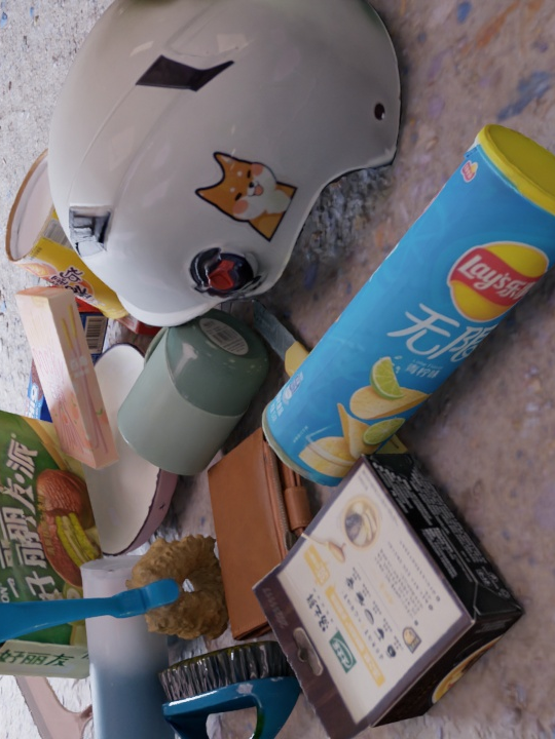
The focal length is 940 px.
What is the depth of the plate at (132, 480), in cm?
85.1
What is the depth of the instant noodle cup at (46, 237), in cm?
83.1
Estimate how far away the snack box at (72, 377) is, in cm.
82.9
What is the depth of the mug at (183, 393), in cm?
71.8
